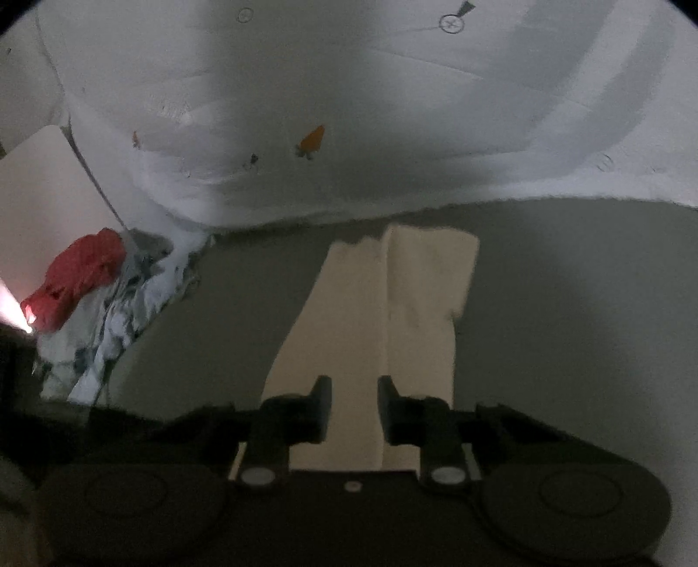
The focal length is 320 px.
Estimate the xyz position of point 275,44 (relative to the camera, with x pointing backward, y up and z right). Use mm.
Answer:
(-360, 379, -118)

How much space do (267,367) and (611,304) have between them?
16.04 inches

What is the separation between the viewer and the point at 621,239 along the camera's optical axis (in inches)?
12.87

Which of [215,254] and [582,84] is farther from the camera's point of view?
[215,254]

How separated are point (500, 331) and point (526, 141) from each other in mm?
297

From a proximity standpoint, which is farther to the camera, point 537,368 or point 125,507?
point 537,368

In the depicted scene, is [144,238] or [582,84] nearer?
[582,84]

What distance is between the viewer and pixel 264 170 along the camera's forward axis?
541 mm

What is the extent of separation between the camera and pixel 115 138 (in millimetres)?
523

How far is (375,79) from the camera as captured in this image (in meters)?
0.386

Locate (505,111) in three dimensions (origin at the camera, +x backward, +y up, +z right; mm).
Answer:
(-363, 265, 213)

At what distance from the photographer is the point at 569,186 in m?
0.413

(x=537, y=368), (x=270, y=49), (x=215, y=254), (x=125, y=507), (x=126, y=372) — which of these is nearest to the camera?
(x=125, y=507)

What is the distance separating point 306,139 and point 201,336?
362mm

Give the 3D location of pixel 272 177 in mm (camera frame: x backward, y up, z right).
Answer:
(-550, 224, -149)

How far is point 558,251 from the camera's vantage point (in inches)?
14.04

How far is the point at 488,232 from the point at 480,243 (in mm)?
30

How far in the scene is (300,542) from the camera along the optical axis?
0.039m

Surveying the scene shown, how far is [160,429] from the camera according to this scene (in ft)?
0.227

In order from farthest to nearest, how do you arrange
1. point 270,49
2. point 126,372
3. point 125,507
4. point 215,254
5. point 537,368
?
point 215,254 → point 126,372 → point 270,49 → point 537,368 → point 125,507

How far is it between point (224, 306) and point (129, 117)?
18.57 inches

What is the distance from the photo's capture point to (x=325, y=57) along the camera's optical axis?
0.375 metres

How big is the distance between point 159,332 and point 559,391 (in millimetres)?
621
